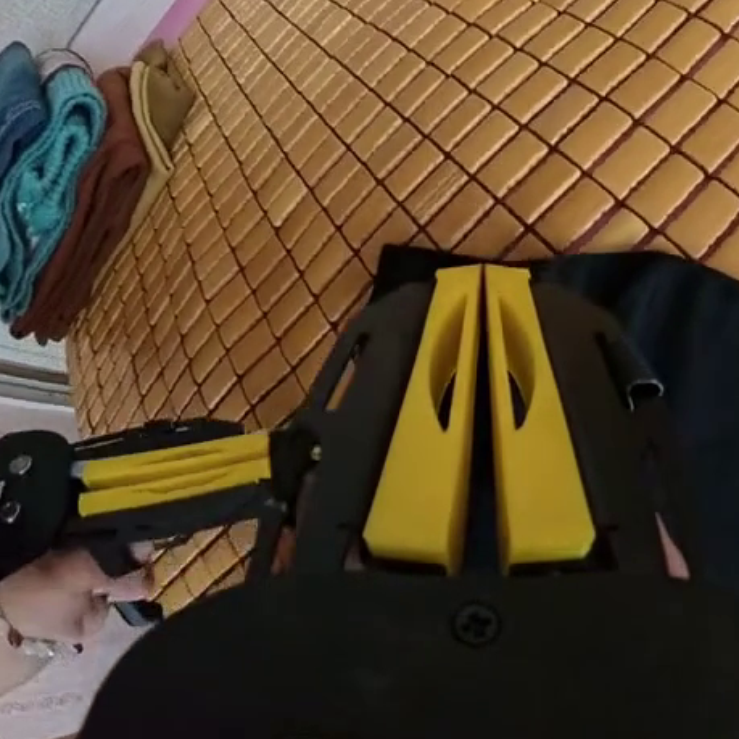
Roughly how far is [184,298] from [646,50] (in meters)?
0.33

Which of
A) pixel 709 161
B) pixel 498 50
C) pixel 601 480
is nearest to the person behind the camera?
pixel 601 480

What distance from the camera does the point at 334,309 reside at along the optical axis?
0.792 ft

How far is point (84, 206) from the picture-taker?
0.34m

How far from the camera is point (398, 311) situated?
0.10 m

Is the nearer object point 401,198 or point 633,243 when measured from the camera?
point 633,243

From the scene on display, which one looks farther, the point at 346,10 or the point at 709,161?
the point at 346,10

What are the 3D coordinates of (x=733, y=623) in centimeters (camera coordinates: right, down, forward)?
(4.2, 3.5, 4.0)

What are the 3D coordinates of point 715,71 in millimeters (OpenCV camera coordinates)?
(155, -131, 131)

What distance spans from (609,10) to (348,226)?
0.19 metres

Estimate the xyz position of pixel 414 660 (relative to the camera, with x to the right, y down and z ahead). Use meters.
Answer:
(0.004, 0.034, 0.048)

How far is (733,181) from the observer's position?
0.13 m

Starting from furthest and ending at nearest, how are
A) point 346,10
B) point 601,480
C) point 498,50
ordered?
point 346,10 → point 498,50 → point 601,480

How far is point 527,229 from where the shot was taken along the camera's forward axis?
183mm

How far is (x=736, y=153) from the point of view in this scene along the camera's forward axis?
0.423 ft

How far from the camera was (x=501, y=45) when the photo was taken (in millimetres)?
196

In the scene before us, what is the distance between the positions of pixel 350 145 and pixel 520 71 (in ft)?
0.37

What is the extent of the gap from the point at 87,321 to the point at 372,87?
37.6 centimetres

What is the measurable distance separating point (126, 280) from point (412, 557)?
1.364 ft

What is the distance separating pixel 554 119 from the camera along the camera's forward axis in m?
0.18

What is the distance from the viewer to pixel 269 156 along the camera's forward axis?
11.51 inches

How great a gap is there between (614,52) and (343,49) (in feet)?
0.63

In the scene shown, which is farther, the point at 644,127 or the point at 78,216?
the point at 78,216
